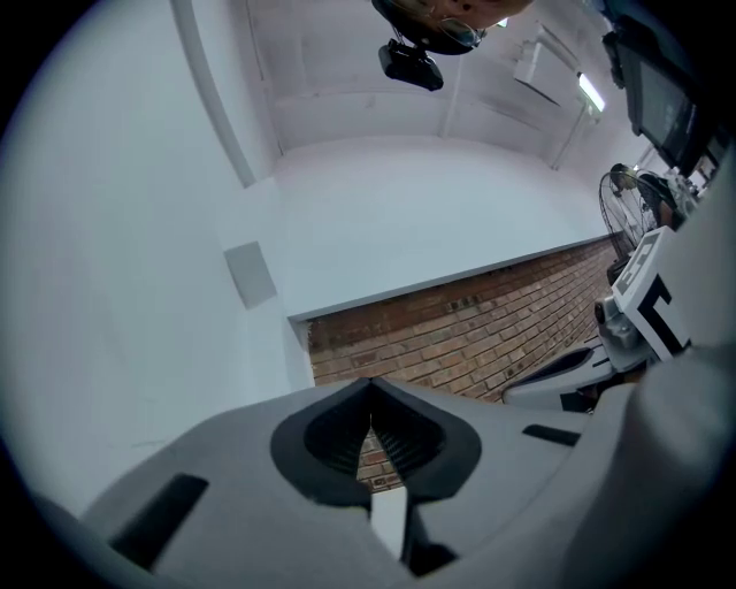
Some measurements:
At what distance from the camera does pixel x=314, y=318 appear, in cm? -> 79.9 cm
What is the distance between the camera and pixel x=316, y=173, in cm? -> 107.4 cm
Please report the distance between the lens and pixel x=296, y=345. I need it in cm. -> 65.6 cm
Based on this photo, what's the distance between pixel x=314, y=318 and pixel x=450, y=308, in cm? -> 66.3 cm
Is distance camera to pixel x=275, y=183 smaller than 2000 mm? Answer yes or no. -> yes
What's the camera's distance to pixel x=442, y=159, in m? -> 1.226 m
